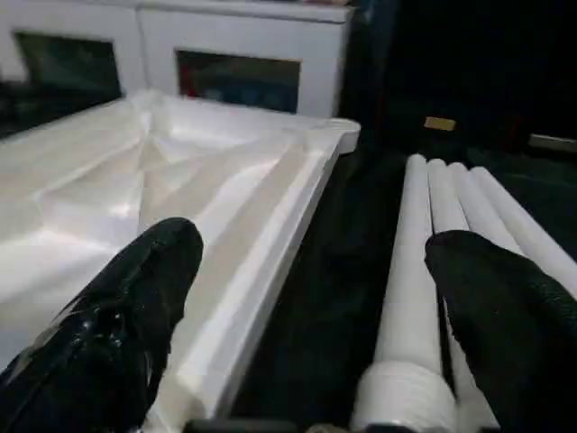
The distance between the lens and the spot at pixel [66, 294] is 258 millimetres.
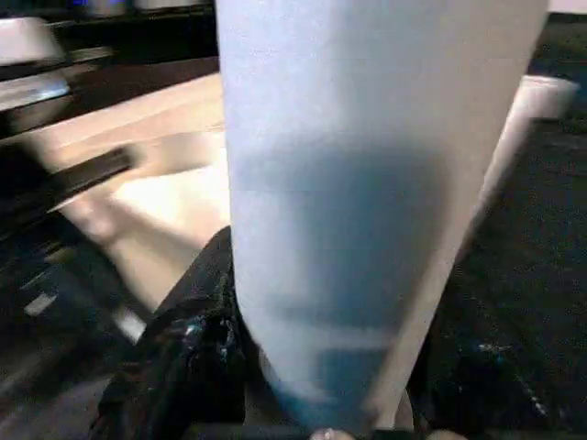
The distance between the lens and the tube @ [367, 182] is 47 millimetres.
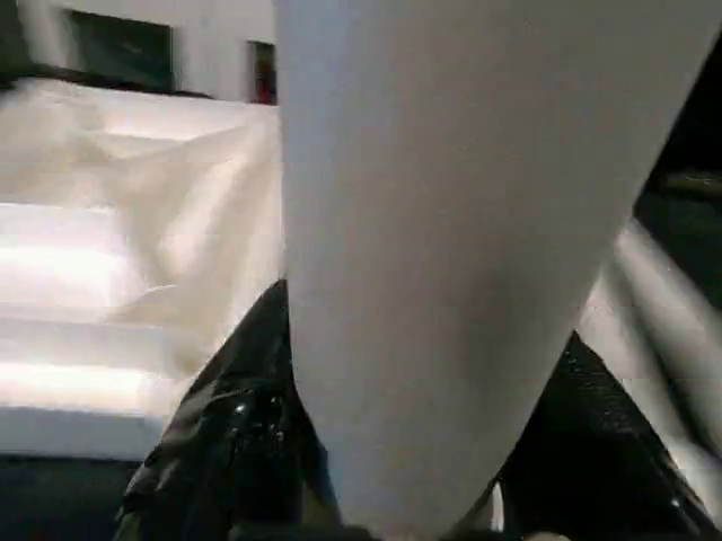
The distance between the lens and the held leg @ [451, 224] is 47 millimetres.
